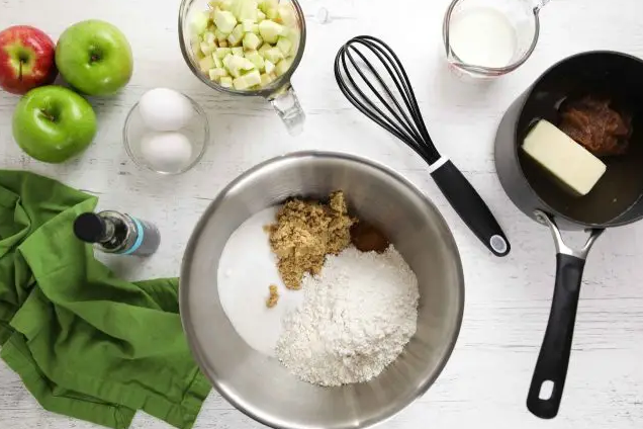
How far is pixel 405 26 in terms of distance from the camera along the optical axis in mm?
824

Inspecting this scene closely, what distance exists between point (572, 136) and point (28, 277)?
0.79 m

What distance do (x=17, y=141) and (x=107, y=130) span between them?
122mm

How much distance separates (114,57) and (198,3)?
0.46 feet

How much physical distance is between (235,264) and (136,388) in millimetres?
228

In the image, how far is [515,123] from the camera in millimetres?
686

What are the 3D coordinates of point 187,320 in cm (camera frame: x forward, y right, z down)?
(68, -17, 13)

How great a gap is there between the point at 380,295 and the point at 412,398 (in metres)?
0.14

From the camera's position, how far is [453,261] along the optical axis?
2.23 ft

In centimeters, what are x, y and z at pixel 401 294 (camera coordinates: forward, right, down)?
(75, 11, 11)

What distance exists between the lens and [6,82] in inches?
29.8

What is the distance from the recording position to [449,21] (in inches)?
31.2

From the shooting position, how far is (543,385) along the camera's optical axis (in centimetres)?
74

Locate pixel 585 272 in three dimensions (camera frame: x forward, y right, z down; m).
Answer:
(0.81, 0.40, 0.09)

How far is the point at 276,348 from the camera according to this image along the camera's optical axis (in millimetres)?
775

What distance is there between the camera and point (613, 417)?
32.1 inches

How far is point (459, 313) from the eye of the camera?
0.68 m

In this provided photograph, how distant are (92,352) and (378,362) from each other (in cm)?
41
